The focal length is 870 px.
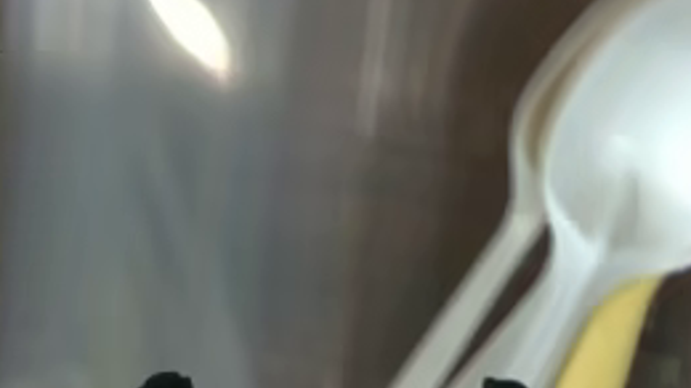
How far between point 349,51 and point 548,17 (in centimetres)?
4.8

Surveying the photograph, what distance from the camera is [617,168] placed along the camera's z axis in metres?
0.172

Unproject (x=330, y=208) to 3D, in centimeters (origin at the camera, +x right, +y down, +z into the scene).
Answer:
(-0.4, 0.3, 21.4)

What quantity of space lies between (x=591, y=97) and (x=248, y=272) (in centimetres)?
9.8

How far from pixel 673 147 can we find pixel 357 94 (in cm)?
7.5

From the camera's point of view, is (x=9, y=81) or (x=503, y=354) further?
(x=9, y=81)

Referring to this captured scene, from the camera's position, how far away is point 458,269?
20.4 centimetres

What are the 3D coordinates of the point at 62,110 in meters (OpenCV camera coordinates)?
(-0.079, -0.024, 0.238)

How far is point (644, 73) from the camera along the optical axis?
0.166 m

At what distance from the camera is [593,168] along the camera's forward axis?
0.573 ft

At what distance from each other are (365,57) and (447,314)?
0.209ft

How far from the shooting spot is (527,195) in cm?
19.4

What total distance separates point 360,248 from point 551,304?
0.047 m

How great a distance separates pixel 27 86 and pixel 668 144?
171 millimetres

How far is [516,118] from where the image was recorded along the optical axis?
195 mm

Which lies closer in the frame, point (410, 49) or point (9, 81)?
point (410, 49)

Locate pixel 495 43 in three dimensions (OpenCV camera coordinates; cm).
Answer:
(3.4, -3.4, 19.4)

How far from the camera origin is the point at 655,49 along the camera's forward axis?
16.4 centimetres

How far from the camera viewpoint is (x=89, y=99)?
0.235m

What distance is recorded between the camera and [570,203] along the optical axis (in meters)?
0.180
